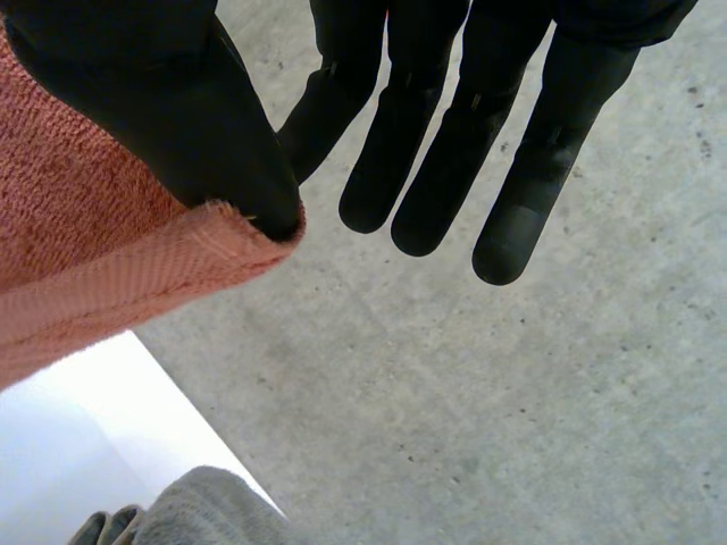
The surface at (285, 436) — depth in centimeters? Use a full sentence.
Seen from the camera, the surface at (285, 436) lies at a depth of 67.3 cm.
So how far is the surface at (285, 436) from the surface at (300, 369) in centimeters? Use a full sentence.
The actual distance between the surface at (285, 436) and the surface at (300, 369) is close to 10.7 cm.
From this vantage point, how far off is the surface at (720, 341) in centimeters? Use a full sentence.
The camera is separated from the surface at (720, 341) by 61.6 cm.
